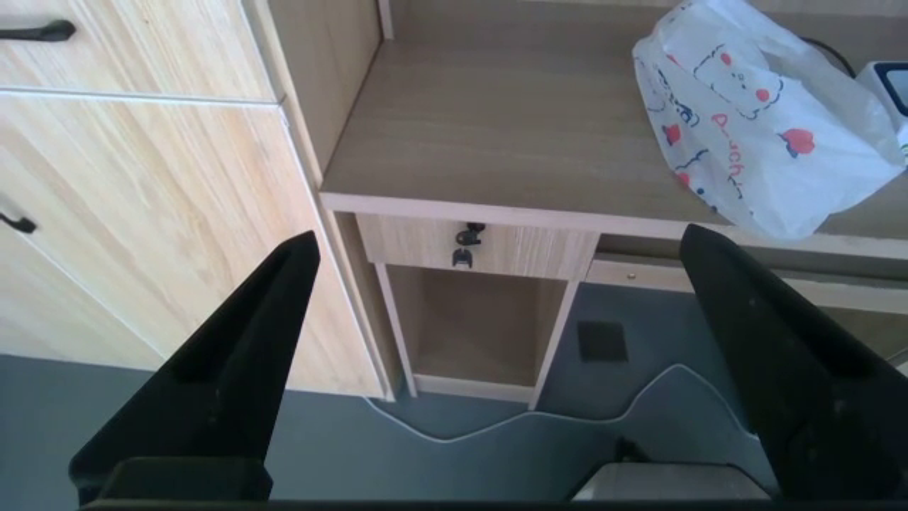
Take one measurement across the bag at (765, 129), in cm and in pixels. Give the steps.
True size ≈ 22.4 cm
Endpoints: (647, 36), (858, 202)
Size in the image = √((858 - 647)² + (202 - 36)²) = 268 px
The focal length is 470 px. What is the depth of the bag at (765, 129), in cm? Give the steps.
Depth = focal length · true size / size in the image = 470 · 22.4 / 268 = 39.3 cm
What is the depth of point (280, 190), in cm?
44.9
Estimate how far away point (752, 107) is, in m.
0.362
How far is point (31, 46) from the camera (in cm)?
35.2
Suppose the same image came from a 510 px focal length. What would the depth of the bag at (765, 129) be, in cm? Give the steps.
Depth = focal length · true size / size in the image = 510 · 22.4 / 268 = 42.6 cm
